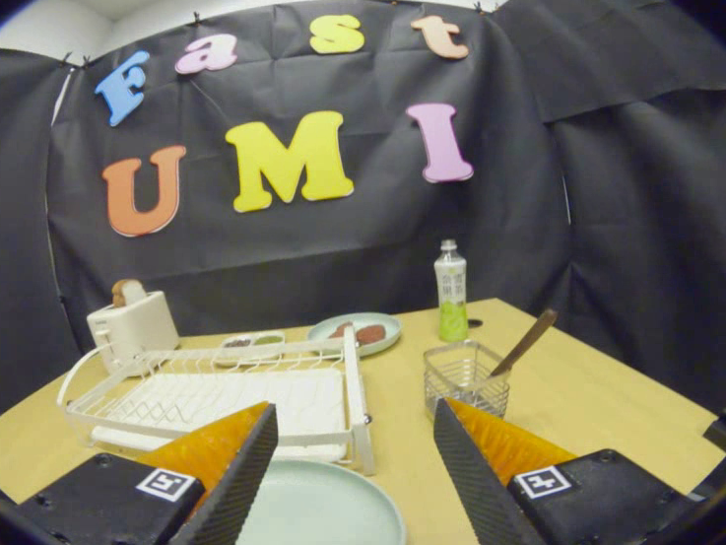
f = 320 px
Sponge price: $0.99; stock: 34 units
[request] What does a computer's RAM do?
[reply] It temporarily holds the data and programs the computer is using.
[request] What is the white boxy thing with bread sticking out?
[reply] It is a toaster.
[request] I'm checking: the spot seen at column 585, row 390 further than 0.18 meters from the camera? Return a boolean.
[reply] true
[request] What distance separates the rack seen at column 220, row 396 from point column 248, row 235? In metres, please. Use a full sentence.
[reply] The rack seen at column 220, row 396 and point column 248, row 235 are 0.569 meters apart.
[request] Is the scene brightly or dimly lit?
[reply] Fairly brightly lit
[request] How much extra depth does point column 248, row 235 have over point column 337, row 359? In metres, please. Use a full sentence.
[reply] Point column 248, row 235 sits deeper in the scene than point column 337, row 359, by 0.303 meters.
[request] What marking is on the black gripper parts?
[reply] Black and white square markers
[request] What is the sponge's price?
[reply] $0.99
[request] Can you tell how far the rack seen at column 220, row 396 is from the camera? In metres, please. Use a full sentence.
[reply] The depth of the rack seen at column 220, row 396 is 0.441 meters.
